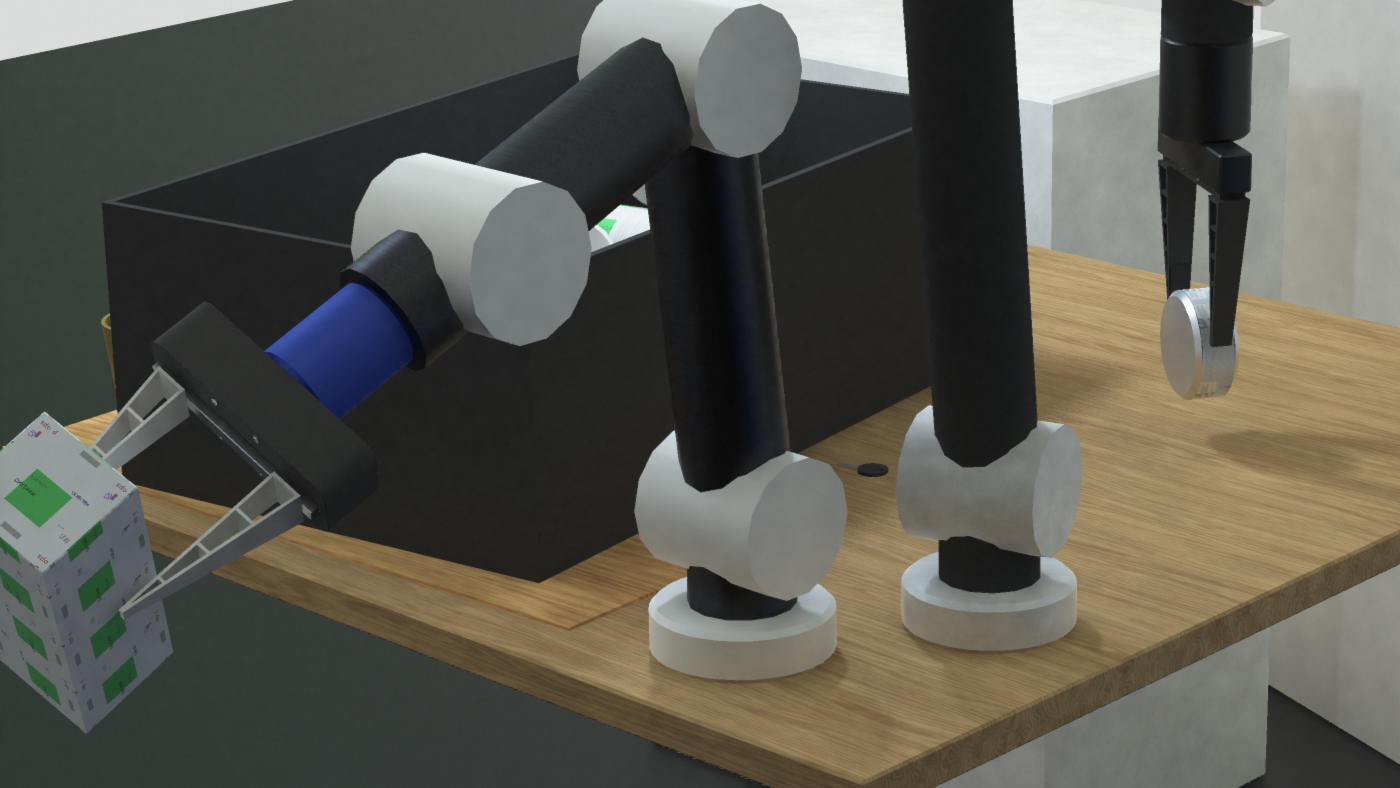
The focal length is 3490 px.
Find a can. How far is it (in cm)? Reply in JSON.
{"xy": [1194, 349], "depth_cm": 264.8}
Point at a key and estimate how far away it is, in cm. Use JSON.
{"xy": [867, 469], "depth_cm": 265.3}
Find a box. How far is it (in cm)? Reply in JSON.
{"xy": [74, 575], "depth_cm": 183.1}
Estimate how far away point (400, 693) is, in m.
4.29
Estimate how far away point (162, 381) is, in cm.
196.8
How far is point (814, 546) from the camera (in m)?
2.27
